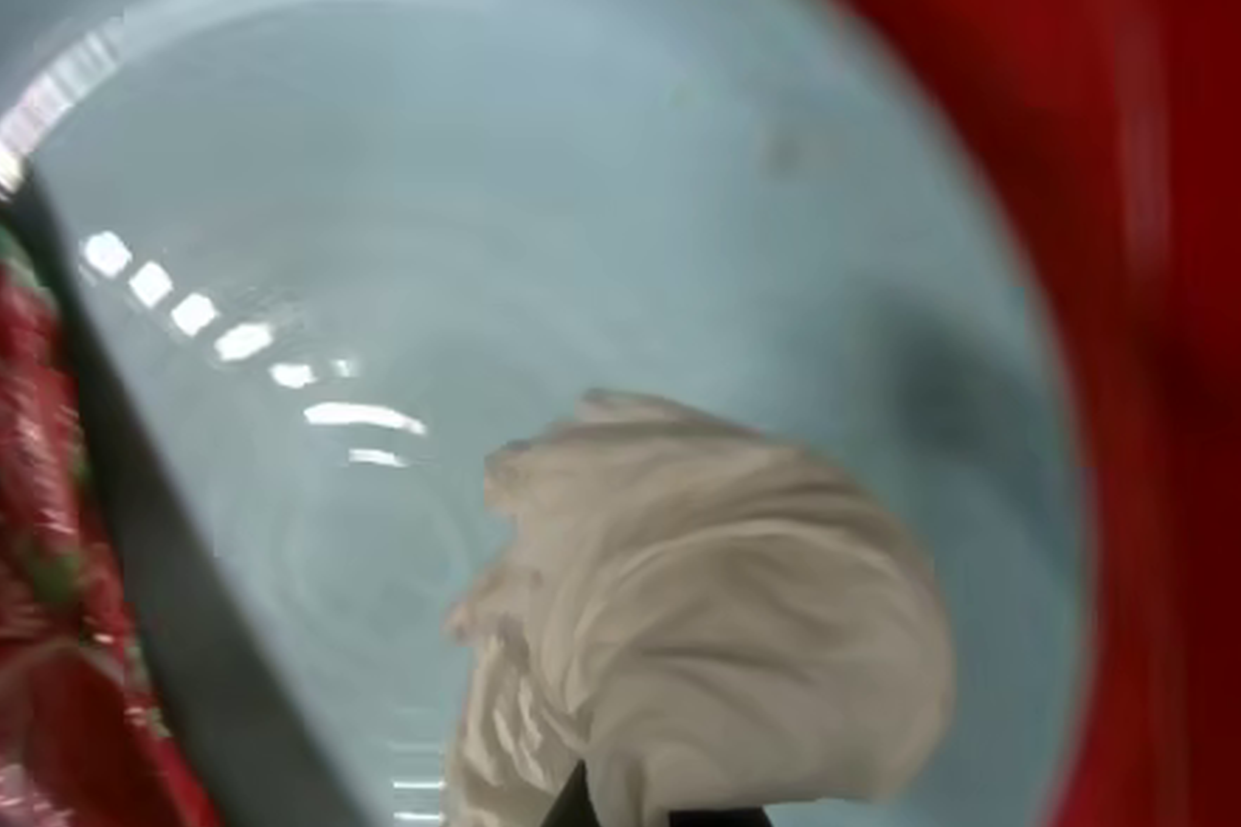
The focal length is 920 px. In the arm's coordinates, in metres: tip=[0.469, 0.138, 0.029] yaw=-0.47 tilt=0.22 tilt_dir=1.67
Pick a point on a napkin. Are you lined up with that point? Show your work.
Napkin: at (707, 628)
Going straight down, the gripper lands at: (687, 611)
Error right in the picture: about 0.005 m
Error up in the picture: about 0.010 m
Picture right, in the arm's axes = (cos(yaw), sin(yaw)) = (cos(-0.47), sin(-0.47)) = (0.892, -0.453)
Picture up, in the arm's axes = (-sin(yaw), cos(yaw)) = (0.453, 0.892)
Move = error right * picture right + error up * picture up = 0.005 * (0.892, -0.453) + 0.010 * (0.453, 0.892) = (0.009, 0.007) m
New position = tip + move = (0.469, 0.138) + (0.009, 0.007) = (0.478, 0.145) m
Distance to move = sqrt(0.009^2 + 0.007^2) = 0.011 m
Lined up (within 0.02 m)? 0.011 < 0.02, so yes
